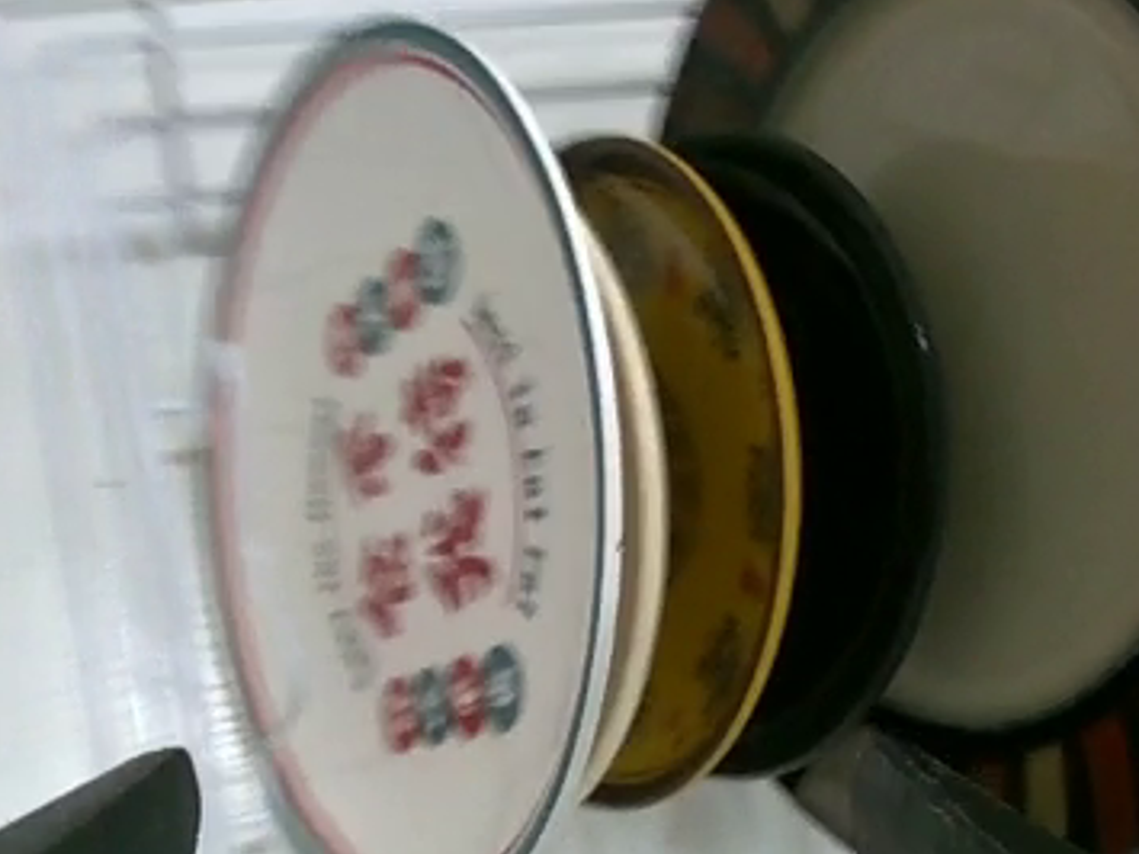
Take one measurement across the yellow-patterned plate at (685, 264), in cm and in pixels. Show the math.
Real size ≈ 12.5 cm
Edges: (674, 157), (705, 773)
Apparent size = √((705 - 674)² + (773 - 157)²) = 617 px
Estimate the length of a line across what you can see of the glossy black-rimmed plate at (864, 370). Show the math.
Real size ≈ 12.2 cm
Edges: (801, 150), (837, 733)
Apparent size = √((837 - 801)² + (733 - 150)²) = 584 px
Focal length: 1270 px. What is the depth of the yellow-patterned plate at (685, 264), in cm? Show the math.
Distance = focal length · real size / apparent size = 1270 · 12.5 / 617 = 25.7 cm
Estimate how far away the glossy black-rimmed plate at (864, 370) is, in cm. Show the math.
Distance = focal length · real size / apparent size = 1270 · 12.2 / 584 = 26.5 cm
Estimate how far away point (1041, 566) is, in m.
0.25
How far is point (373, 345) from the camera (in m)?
0.26
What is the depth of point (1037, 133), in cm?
23.5
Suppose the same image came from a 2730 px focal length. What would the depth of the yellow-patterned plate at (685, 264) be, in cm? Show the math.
Distance = focal length · real size / apparent size = 2730 · 12.5 / 617 = 55.3 cm
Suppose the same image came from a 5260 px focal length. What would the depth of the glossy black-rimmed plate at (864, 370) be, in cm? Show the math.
Distance = focal length · real size / apparent size = 5260 · 12.2 / 584 = 109.9 cm
